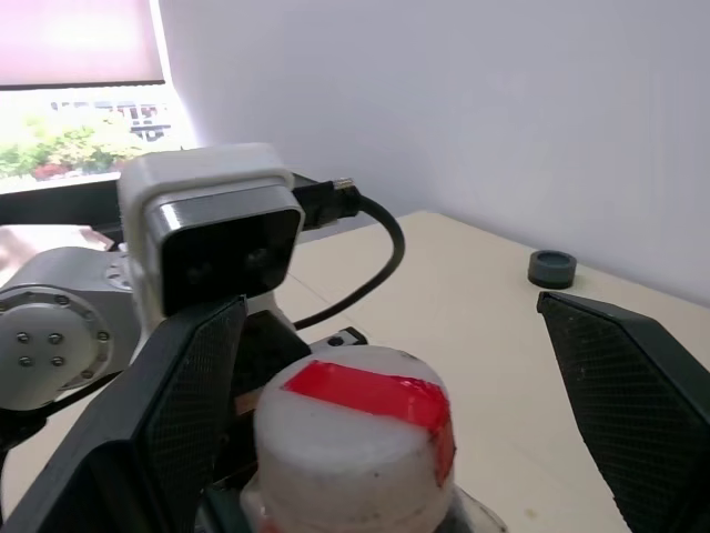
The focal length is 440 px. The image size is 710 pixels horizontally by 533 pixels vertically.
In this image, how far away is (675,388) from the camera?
0.205 ft

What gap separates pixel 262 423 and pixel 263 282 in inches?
2.05

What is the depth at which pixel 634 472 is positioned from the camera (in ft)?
0.230

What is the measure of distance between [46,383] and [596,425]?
0.224m

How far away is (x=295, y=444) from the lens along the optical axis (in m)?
0.080

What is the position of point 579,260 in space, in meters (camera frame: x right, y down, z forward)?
(0.355, -0.009, 0.669)

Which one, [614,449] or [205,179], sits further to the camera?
[205,179]

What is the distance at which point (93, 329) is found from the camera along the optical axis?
200mm

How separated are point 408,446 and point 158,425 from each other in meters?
0.042

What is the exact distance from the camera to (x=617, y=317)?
77 millimetres

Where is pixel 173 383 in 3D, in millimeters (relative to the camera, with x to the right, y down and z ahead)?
(-26, 17, 64)

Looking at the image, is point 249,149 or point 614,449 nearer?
point 614,449

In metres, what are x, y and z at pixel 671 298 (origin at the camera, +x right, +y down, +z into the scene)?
(0.417, 0.041, 0.558)

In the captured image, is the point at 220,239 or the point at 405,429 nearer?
the point at 405,429

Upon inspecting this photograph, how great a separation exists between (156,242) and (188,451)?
5.2 cm

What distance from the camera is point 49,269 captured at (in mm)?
204

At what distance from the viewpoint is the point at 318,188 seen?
5.45 inches

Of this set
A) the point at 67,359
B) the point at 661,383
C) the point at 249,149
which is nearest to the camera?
the point at 661,383

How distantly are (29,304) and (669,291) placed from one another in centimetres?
69.0

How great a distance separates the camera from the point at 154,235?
103 millimetres

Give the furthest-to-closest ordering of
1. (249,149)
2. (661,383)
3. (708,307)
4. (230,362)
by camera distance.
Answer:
(708,307)
(249,149)
(230,362)
(661,383)

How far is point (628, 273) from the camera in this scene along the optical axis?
61.5 centimetres
